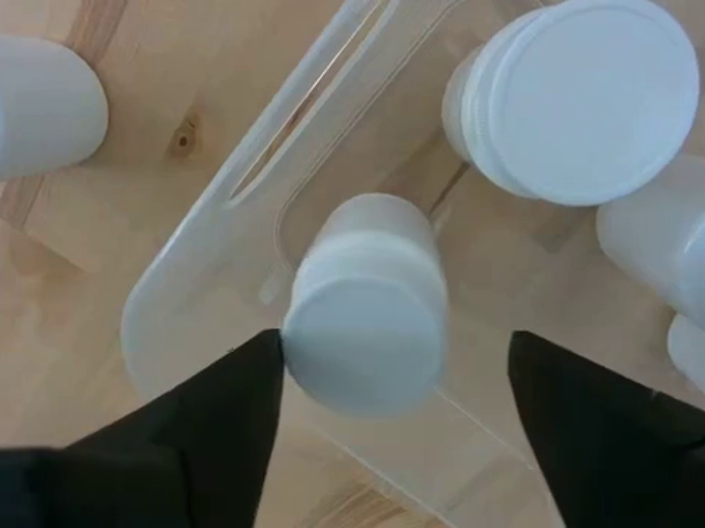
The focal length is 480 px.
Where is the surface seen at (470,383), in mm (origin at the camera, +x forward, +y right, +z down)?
(189, 47, 48)

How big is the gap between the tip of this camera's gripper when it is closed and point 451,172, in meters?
0.078

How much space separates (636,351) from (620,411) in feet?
0.427

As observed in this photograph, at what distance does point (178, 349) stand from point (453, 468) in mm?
128

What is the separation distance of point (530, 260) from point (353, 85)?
0.285ft

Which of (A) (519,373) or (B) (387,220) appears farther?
(B) (387,220)

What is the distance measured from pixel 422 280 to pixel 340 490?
151mm

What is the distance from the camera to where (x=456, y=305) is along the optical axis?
17.9 cm

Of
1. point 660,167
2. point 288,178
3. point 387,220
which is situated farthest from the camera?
point 288,178

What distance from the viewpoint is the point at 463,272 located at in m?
0.174

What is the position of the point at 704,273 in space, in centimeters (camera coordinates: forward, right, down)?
(10.3, 7.7, 0.2)

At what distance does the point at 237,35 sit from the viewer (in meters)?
0.154

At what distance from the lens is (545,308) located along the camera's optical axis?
0.576ft

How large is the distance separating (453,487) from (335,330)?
0.147 m

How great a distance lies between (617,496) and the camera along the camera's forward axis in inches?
2.72

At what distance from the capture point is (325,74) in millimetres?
156

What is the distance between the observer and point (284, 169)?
16.8cm

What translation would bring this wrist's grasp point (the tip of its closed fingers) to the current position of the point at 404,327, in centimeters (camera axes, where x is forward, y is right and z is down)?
(-1.2, 0.0, -0.7)

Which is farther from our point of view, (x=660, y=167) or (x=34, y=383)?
(x=34, y=383)

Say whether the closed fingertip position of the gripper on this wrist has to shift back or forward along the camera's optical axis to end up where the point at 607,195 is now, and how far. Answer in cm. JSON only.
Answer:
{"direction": "back", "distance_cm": 2.2}

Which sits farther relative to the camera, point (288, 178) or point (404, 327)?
point (288, 178)

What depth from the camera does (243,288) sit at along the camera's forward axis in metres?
0.185

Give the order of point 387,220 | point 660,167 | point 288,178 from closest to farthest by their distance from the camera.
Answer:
point 660,167, point 387,220, point 288,178

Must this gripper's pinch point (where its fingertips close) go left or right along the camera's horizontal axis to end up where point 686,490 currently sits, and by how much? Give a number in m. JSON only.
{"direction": "right", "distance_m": 0.030}

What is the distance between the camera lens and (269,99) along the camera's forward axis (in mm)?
160

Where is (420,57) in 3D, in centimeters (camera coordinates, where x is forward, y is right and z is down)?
(15.2, 2.2, -6.6)

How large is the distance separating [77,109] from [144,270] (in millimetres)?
63
